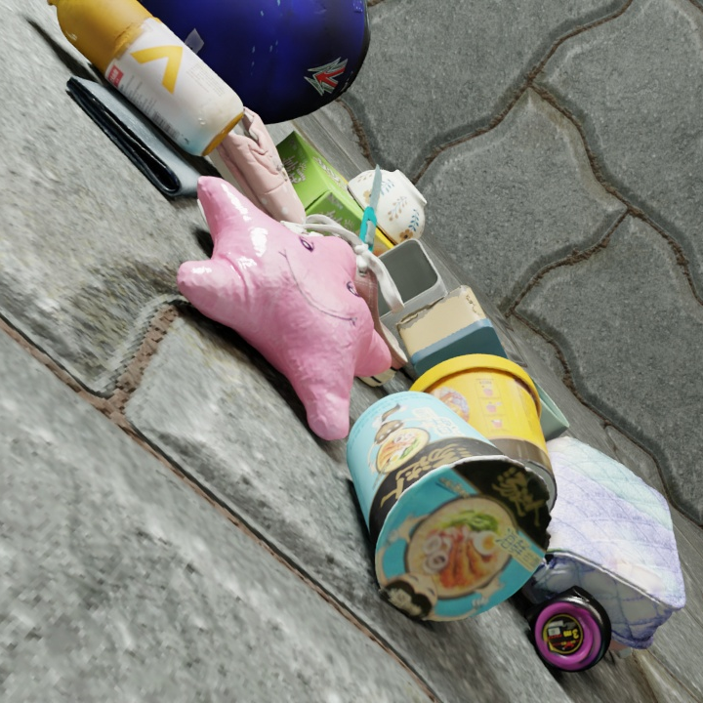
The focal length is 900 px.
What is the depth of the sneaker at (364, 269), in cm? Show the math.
Edges: (330, 217), (374, 386)
Real size across the line of sight ≈ 14.9 cm
Size in the image = √((374 - 330)² + (386 - 217)²) = 175 px
Distance = focal length · real size / size in the image = 900 · 14.9 / 175 = 76.6 cm
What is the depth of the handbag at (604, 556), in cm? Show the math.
Edges: (617, 460), (617, 643)
Real size across the line of sight ≈ 15.8 cm
Size in the image = 643 - 460 = 183 px
Distance = focal length · real size / size in the image = 900 · 15.8 / 183 = 77.7 cm
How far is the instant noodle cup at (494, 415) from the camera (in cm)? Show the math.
Edges: (415, 379), (555, 499)
Real size across the line of sight ≈ 14.8 cm
Size in the image = √((555 - 415)² + (499 - 379)²) = 184 px
Distance = focal length · real size / size in the image = 900 · 14.8 / 184 = 72.4 cm
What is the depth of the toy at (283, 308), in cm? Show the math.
Edges: (198, 178), (385, 372)
Real size across the line of sight ≈ 19.1 cm
Size in the image = √((385 - 198)² + (372 - 178)²) = 269 px
Distance = focal length · real size / size in the image = 900 · 19.1 / 269 = 63.9 cm
